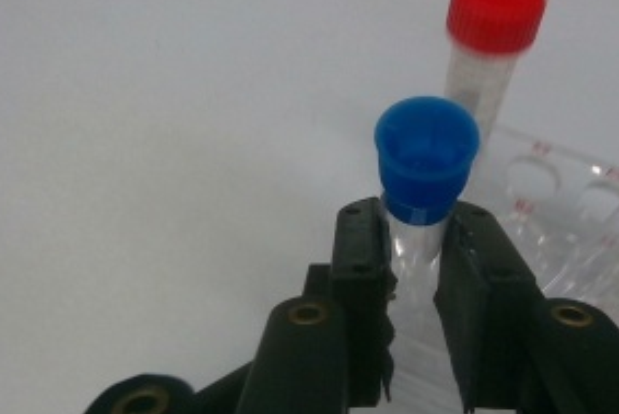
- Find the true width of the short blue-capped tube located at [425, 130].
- 1.3 cm
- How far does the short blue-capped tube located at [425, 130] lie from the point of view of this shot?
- 6.9 cm
